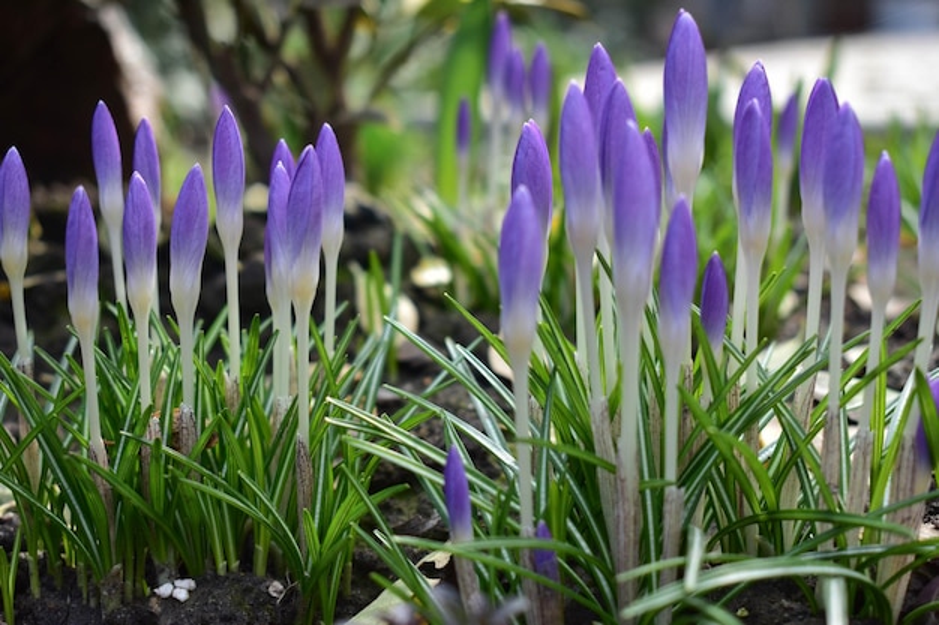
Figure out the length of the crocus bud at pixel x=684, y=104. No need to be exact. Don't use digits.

Five centimetres

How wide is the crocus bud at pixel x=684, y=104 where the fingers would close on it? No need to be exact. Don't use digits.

One centimetre

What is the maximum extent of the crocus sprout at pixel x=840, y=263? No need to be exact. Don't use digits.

Nine centimetres

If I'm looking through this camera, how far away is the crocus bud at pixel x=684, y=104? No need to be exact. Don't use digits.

Forty-four centimetres

